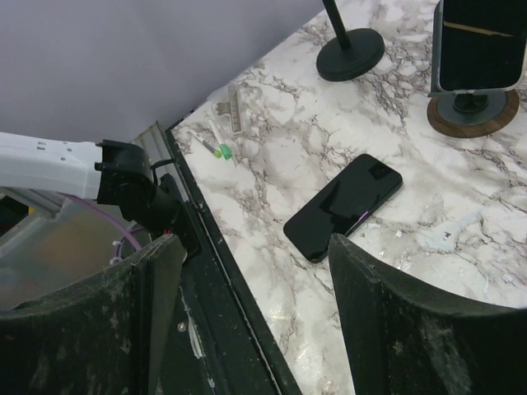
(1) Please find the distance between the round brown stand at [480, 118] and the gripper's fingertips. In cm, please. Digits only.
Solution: 34.9
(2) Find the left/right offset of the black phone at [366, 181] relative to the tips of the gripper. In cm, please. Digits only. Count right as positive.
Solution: +12.8
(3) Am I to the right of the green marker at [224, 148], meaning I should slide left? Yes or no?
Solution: yes
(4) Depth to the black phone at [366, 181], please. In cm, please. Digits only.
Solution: 38.9
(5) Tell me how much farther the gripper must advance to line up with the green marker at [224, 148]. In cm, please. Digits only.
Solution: 34.0
